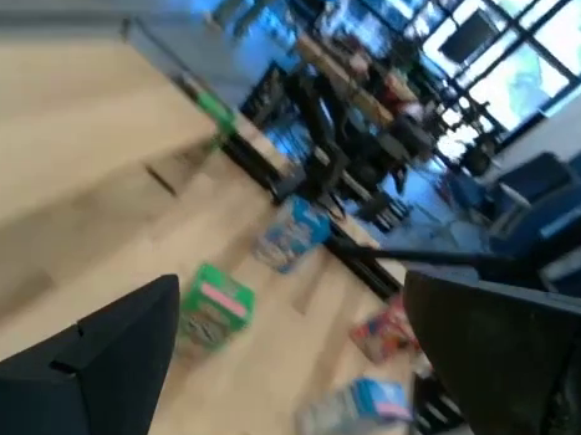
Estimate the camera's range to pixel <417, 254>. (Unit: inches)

Somewhere near 31.6 in.

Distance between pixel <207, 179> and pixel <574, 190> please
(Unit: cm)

Looks like 306.6 cm.

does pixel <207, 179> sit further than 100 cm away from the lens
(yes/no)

No

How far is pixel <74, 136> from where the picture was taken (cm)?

About 38.3 cm.

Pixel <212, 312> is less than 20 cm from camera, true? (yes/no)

No

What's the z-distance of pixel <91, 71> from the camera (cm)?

I'd say 47.2 cm.

